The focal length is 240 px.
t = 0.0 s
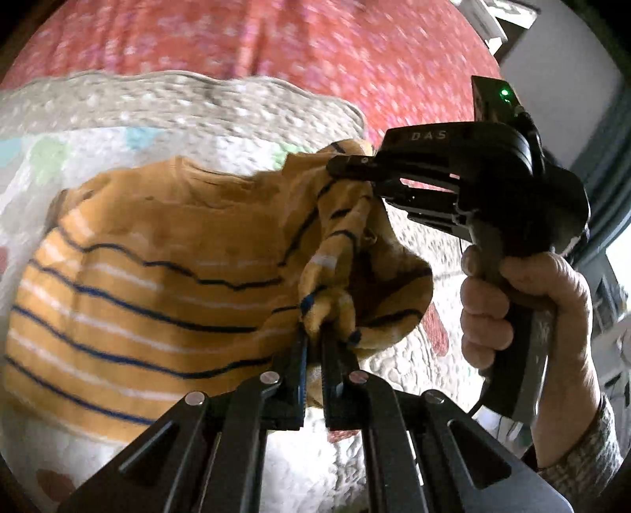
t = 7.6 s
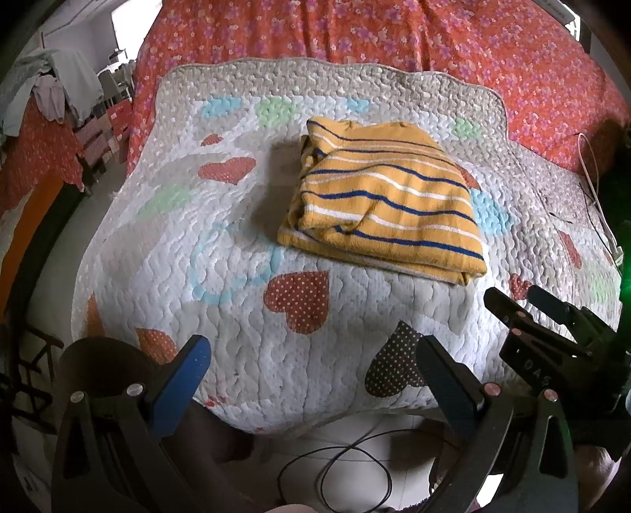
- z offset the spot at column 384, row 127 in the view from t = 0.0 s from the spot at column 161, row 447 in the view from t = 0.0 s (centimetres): 37.9
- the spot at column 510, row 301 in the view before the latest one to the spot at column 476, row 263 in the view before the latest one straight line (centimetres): 3.0
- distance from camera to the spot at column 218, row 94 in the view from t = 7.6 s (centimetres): 40.7
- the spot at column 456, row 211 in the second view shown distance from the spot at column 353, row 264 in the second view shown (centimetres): 12.0
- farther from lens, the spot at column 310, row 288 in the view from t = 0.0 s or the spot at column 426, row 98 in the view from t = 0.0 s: spot at column 426, row 98 in the view from t = 0.0 s
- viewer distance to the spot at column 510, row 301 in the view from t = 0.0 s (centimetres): 8.4
